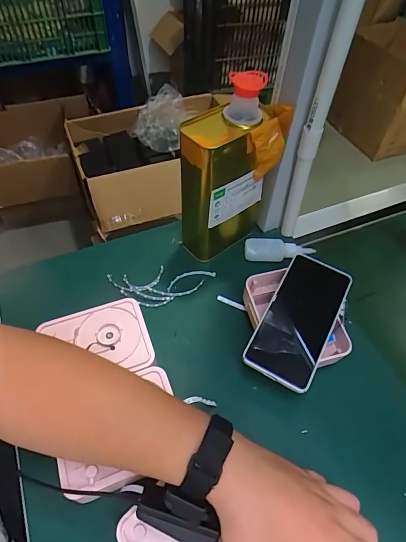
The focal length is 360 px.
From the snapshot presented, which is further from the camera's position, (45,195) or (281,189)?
(45,195)

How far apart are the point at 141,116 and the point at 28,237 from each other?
721 mm

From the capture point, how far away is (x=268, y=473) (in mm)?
289

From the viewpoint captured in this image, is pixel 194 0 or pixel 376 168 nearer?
pixel 194 0

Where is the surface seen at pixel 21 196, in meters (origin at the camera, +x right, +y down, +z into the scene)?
(-0.699, -0.287, 1.387)

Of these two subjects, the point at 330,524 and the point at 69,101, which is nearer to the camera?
the point at 330,524

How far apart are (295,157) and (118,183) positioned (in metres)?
0.810

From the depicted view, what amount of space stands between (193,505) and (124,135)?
1368mm

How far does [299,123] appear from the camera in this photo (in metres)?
0.428

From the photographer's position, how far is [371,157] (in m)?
1.822

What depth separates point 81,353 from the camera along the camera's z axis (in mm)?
348

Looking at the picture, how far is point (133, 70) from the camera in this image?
80.41 inches

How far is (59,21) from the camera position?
47.31 inches

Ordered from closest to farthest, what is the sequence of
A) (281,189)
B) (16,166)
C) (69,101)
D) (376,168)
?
1. (281,189)
2. (16,166)
3. (69,101)
4. (376,168)

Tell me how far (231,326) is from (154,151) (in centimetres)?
105.0

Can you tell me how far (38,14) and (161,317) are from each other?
1200 mm

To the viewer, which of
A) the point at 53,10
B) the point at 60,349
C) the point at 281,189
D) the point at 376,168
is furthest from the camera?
the point at 376,168

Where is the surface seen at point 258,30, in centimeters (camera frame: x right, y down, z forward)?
(20.8, -90.1, 134.7)

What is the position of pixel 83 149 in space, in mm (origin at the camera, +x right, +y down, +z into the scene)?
(-419, -424, 1257)

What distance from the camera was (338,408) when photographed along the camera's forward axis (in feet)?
1.497

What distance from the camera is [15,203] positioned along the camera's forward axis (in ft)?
4.569

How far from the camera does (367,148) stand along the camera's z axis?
180.3 cm

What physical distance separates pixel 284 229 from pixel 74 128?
3.654 ft
